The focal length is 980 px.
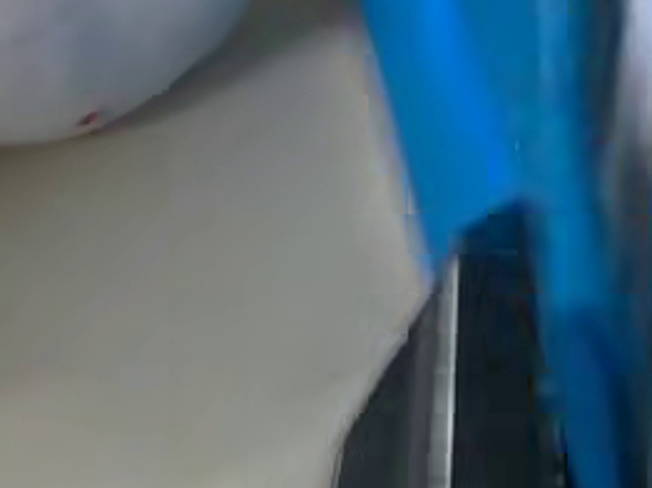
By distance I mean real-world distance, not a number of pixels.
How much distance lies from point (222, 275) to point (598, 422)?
0.341ft

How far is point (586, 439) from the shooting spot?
63 millimetres

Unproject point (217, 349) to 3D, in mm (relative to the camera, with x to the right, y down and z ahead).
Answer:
(-15, 15, 152)

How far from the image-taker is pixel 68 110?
0.18m

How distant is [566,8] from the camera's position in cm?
7.8

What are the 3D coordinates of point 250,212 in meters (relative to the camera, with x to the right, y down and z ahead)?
(-0.012, -0.005, 0.169)

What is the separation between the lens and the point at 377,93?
18.0 centimetres

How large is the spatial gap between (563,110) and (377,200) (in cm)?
9.0

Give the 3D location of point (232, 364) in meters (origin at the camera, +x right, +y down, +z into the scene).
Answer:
(-0.013, 0.017, 0.148)

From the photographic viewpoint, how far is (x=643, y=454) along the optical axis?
0.208 ft

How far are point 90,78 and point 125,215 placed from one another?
0.086 ft

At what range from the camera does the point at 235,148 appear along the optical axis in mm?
180

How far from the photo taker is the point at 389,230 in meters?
0.16

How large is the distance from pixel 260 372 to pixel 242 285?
1.8 cm

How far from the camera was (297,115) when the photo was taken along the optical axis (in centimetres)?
18.2

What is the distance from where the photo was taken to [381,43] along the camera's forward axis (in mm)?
180
